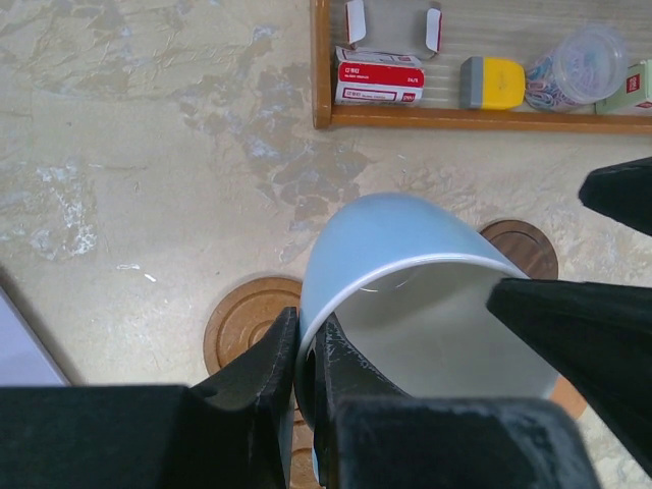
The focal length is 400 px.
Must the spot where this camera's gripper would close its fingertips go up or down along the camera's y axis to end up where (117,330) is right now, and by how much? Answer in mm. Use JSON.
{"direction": "down", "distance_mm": 41}

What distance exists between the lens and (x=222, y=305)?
0.32m

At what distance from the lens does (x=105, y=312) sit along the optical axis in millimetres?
313

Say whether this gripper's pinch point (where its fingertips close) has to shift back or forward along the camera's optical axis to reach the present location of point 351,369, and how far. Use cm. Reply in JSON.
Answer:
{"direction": "back", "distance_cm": 6.2}

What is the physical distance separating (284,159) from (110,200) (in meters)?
0.14

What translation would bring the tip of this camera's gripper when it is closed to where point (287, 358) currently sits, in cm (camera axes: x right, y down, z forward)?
(-0.2, 0.1, -5.4)

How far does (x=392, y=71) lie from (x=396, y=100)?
0.88 inches

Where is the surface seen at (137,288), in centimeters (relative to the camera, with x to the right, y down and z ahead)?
(-15.6, 3.3, 31.7)

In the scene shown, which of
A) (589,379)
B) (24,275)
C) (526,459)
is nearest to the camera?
(526,459)

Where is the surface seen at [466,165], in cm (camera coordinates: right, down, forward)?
(12.2, -7.4, 35.7)

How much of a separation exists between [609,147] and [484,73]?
153mm

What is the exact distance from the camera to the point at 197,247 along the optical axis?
324 mm

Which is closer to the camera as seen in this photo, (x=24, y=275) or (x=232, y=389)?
(x=232, y=389)

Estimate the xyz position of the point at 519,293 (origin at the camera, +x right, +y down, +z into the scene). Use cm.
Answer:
(4.8, 1.2, 10.0)

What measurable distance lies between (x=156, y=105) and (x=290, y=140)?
0.11 m

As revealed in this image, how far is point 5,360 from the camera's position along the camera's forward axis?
30.0cm

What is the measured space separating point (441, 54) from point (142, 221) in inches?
11.65

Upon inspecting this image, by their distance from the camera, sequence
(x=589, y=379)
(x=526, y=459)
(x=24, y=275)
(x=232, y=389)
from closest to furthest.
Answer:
(x=526, y=459) → (x=232, y=389) → (x=589, y=379) → (x=24, y=275)

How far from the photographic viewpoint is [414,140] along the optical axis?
13.81 inches

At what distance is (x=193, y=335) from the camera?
321 millimetres

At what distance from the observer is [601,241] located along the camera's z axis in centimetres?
37.3

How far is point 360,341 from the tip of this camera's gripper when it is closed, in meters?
0.04

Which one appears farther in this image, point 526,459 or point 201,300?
point 201,300

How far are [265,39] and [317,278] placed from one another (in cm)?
28.4

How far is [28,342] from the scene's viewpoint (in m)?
0.30

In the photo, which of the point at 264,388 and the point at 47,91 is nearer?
the point at 264,388

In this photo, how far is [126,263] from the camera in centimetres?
31.6
